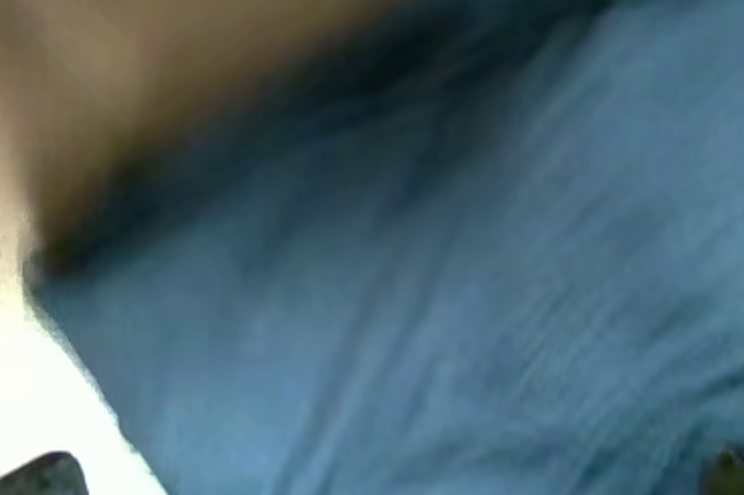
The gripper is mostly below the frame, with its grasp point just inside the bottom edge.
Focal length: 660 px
my fingertips and the blue cloth at column 437, row 308: how far apart?
Answer: approximately 14.2 cm
